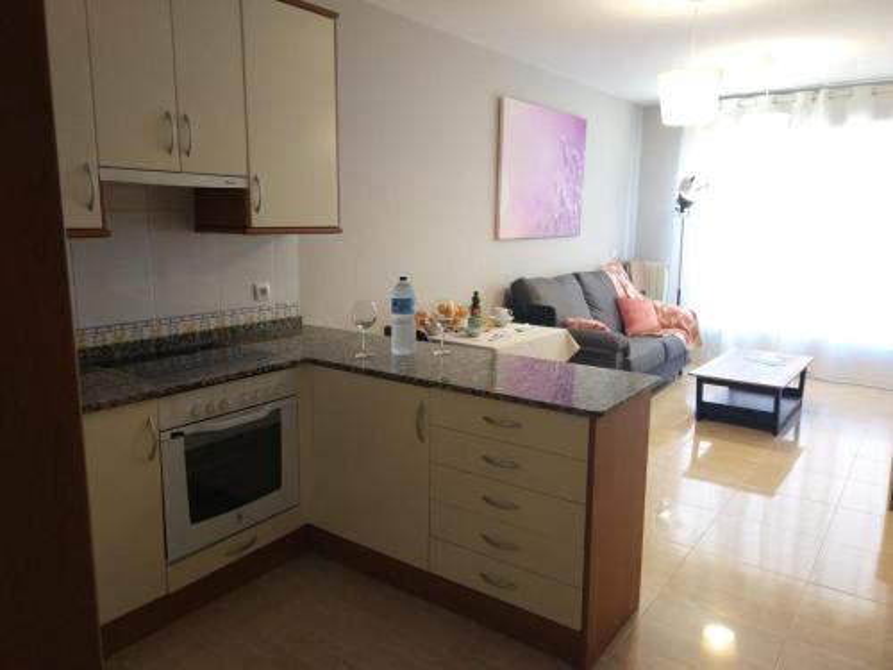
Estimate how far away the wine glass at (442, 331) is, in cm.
383.6
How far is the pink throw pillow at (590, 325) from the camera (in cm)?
482.4
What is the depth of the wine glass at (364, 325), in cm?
256.8
